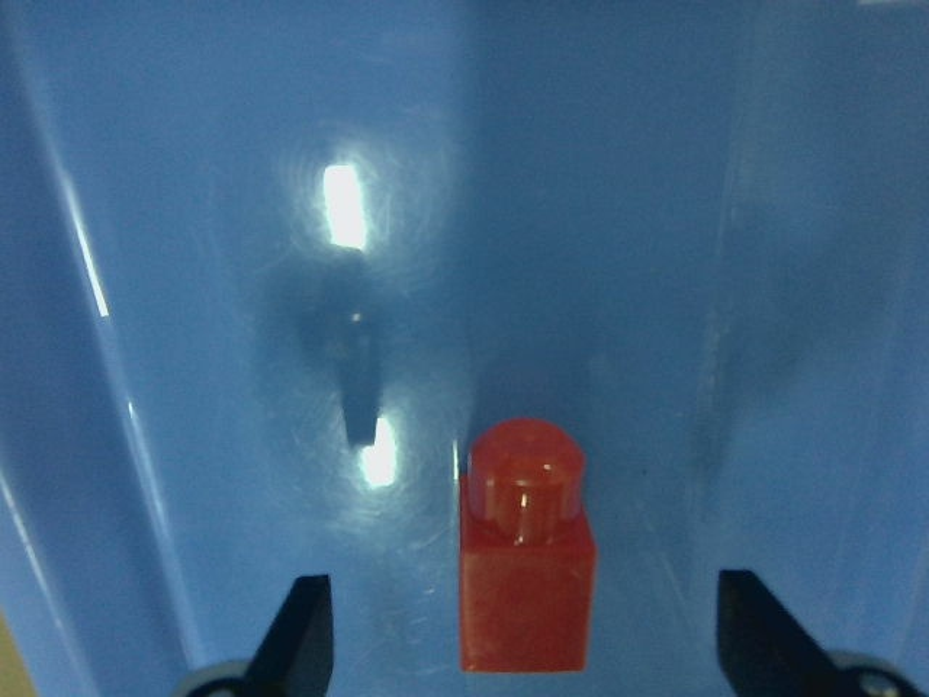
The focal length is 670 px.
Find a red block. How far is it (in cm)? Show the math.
Pixel: (527, 540)
Edges: (460, 545), (594, 545)
Apparent size = 594 - 460 = 134 px
True size: about 3.0 cm
Depth = focal length * true size / apparent size = 670 * 3.0 / 134 = 15.0 cm
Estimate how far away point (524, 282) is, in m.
0.156
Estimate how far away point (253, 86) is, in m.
0.137
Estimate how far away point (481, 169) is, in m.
0.145
